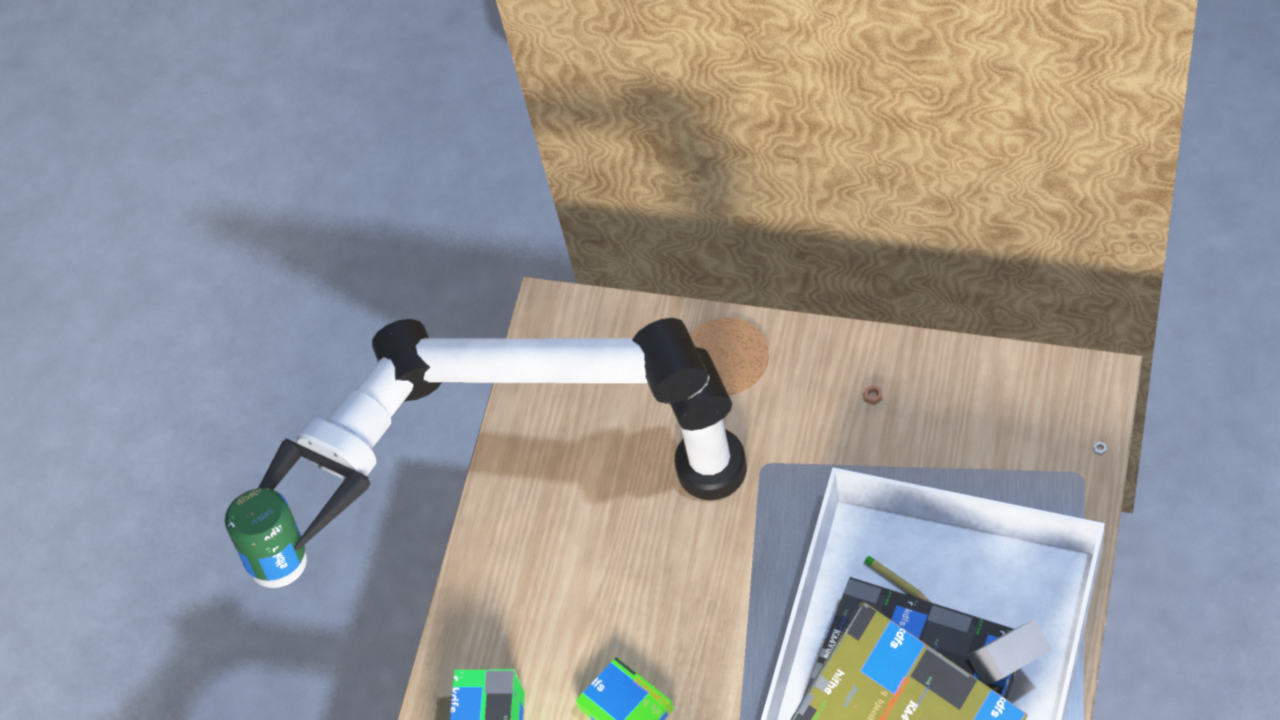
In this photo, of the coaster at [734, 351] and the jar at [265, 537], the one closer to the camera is the jar.
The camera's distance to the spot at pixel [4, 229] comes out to 3.9 meters.
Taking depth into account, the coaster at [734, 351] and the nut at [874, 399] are 0.2 meters apart.
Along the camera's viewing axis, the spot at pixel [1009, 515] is 2.6 meters out.
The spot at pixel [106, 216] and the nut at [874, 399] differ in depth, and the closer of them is the nut at [874, 399].
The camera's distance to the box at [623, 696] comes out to 2.6 meters.
